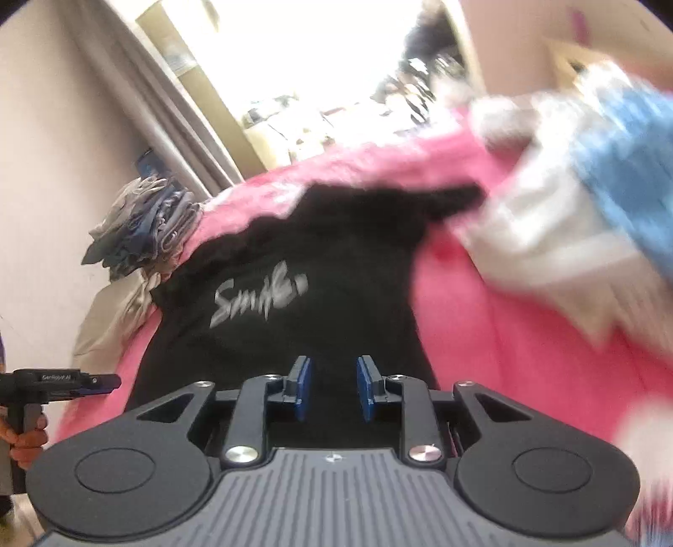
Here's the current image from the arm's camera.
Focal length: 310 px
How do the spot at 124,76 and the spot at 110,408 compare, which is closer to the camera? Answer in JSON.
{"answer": "spot at 110,408"}
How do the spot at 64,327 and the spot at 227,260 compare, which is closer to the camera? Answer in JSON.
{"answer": "spot at 227,260"}
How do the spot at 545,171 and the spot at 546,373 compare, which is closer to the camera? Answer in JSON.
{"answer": "spot at 546,373"}
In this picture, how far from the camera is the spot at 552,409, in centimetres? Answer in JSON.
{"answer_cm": 19.3}
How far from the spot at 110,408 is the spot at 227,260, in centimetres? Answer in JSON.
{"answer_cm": 34.4}
